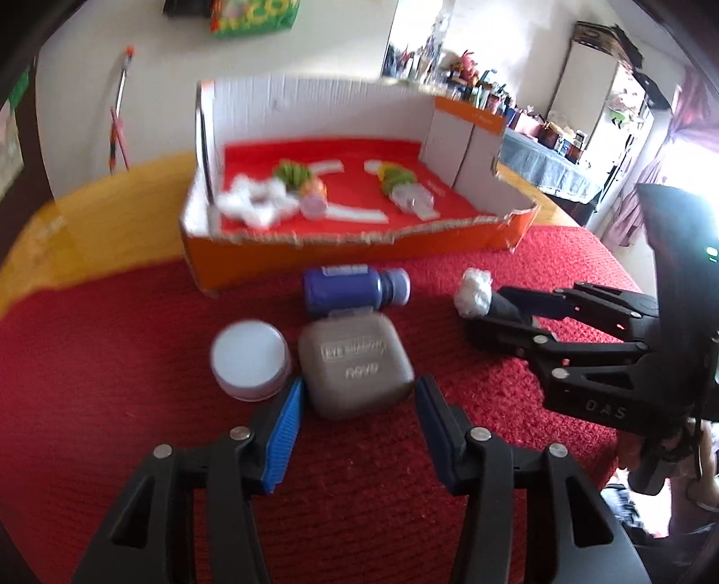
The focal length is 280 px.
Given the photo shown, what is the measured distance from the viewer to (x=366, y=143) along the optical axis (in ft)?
0.999

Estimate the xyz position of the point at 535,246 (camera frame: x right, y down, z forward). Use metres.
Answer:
(0.197, -0.073, 0.258)

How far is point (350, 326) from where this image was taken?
0.124m

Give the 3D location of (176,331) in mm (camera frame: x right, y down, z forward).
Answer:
(-104, 11, 130)

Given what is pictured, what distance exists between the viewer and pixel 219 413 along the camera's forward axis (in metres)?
0.109

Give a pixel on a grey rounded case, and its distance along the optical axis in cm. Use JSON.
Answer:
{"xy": [355, 369], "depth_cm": 11.1}

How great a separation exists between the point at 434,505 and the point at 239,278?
0.157 metres

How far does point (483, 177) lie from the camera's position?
0.837ft

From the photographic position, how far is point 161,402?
104 mm

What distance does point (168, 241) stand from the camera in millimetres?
177

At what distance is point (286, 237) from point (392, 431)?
4.15 inches

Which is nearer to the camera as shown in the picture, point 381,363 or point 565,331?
point 381,363

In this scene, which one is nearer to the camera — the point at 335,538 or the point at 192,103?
the point at 335,538

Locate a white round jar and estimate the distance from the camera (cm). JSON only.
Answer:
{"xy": [250, 360], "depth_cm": 11.8}

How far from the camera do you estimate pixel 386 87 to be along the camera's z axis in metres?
0.251

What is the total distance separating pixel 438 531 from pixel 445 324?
4.66 inches

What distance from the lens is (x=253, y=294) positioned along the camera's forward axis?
156mm

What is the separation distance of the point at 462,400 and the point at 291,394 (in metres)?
0.088

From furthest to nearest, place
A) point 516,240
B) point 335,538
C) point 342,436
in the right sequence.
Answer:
point 516,240, point 342,436, point 335,538

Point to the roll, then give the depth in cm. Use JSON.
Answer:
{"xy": [477, 294], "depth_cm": 14.9}

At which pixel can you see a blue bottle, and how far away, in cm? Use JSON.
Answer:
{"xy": [346, 290], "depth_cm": 14.1}
